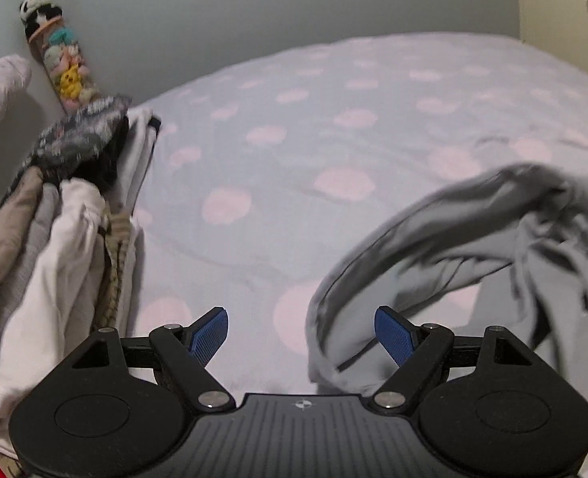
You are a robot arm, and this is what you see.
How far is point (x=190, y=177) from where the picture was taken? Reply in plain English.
Point (x=190, y=177) lies at roughly 42.5 centimeters from the camera.
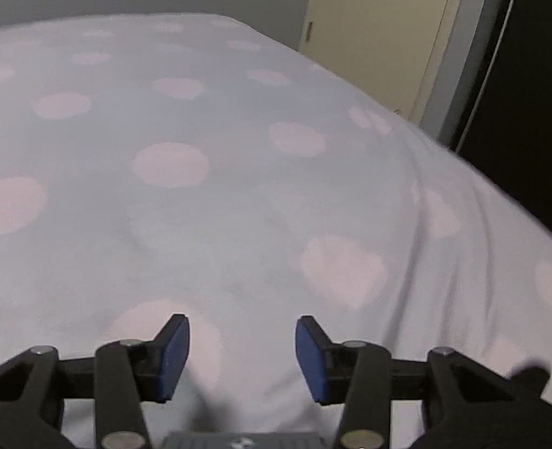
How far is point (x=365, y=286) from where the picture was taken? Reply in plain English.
Point (x=365, y=286) lies at roughly 28.5 centimeters from the camera.
